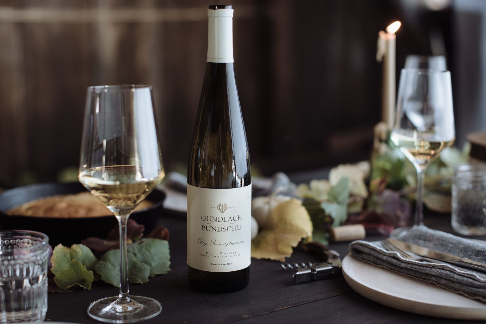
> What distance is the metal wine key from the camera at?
About 36.0 in
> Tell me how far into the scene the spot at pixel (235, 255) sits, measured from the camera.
About 34.2 in
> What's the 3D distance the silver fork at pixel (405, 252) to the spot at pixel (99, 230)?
About 14.9 in
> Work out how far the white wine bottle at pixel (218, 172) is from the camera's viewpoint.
About 35.4 in
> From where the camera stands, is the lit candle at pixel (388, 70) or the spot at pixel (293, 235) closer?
The spot at pixel (293, 235)
